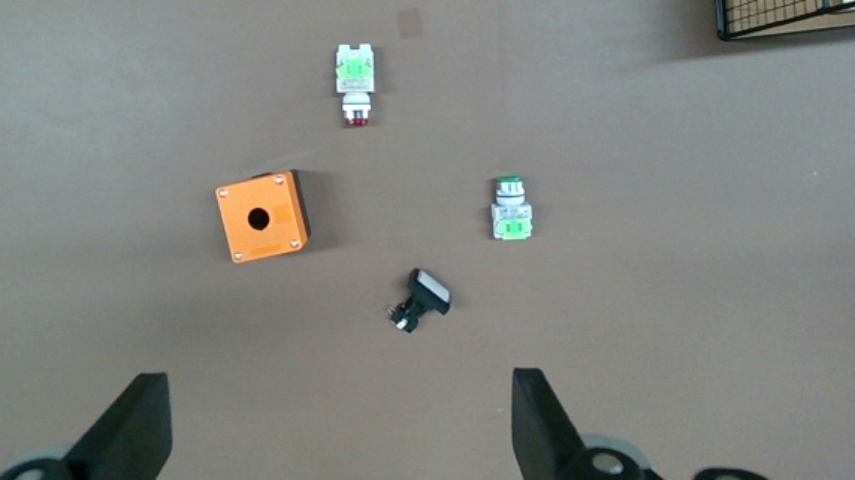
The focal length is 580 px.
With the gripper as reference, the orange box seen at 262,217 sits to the left.
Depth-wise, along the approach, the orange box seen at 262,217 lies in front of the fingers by 16.1 inches.
